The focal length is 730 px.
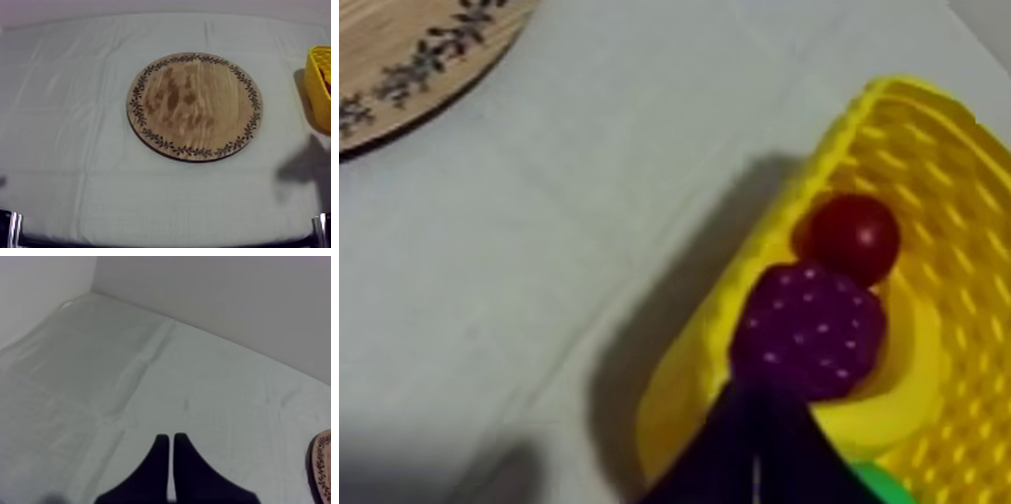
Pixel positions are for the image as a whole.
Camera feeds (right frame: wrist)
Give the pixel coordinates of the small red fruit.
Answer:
(847, 236)

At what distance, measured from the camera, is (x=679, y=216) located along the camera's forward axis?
0.34m

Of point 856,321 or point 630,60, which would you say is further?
point 630,60

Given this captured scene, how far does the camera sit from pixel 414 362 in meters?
0.26

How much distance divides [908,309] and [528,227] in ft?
0.62

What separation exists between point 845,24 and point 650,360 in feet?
0.88

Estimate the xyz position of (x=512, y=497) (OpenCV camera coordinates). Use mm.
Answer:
(-63, 91, 256)

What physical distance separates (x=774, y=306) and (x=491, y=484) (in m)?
0.13

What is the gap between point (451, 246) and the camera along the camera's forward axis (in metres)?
0.28

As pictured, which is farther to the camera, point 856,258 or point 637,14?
point 637,14

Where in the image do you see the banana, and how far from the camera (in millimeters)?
(888,413), 289 millimeters

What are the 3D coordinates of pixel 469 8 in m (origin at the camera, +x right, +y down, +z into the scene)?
(-0.095, -0.107, 0.304)

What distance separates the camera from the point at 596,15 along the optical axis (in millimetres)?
352

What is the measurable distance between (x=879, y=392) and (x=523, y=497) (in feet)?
0.51

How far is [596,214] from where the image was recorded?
12.43 inches

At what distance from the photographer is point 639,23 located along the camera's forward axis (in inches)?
14.30

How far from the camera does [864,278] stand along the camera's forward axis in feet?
1.11

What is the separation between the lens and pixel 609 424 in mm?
286

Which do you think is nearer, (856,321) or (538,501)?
(538,501)
